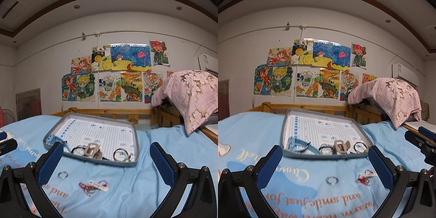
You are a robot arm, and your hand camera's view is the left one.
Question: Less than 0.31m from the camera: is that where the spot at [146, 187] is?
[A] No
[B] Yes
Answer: [B]

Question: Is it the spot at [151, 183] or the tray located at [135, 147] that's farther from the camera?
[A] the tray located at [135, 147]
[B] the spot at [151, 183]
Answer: [A]

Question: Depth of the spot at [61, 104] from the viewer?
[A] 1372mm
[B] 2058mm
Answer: [A]

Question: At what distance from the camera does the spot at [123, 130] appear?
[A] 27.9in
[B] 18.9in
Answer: [B]

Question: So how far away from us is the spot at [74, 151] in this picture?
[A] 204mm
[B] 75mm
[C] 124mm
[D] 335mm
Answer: [D]

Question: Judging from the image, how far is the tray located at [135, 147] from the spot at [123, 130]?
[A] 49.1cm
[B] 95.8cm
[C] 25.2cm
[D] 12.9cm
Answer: [D]

